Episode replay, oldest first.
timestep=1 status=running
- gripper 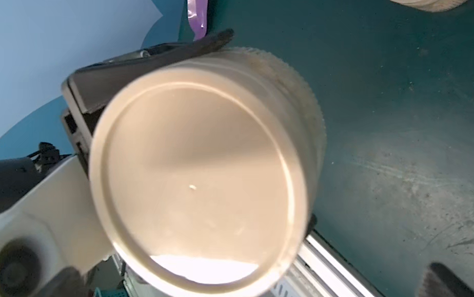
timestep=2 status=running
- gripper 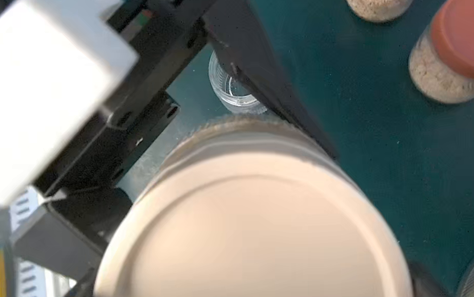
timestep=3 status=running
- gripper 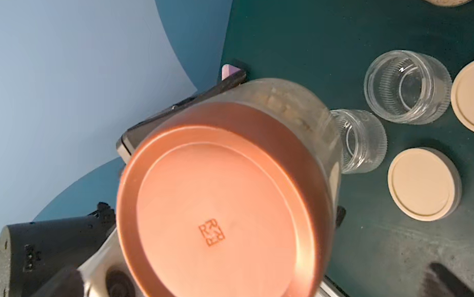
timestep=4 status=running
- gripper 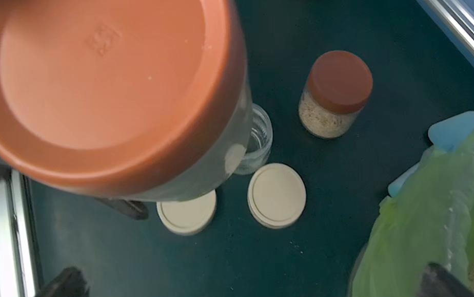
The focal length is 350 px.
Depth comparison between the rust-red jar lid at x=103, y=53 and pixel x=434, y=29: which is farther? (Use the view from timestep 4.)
pixel x=434, y=29
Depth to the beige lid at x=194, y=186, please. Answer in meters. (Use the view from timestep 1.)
about 0.122 m
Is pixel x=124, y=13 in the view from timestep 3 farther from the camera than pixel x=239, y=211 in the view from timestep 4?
yes
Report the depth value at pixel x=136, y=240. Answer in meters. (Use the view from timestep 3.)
about 0.137 m
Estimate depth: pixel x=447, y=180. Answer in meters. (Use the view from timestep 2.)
about 0.387 m
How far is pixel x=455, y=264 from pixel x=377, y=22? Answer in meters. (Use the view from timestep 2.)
about 0.266 m
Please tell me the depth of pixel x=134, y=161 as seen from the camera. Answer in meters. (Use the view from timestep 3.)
about 0.126 m
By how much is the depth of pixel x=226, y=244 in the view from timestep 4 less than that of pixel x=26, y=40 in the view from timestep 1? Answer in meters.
0.134 m
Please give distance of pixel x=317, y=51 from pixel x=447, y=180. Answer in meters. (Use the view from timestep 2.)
about 0.203 m
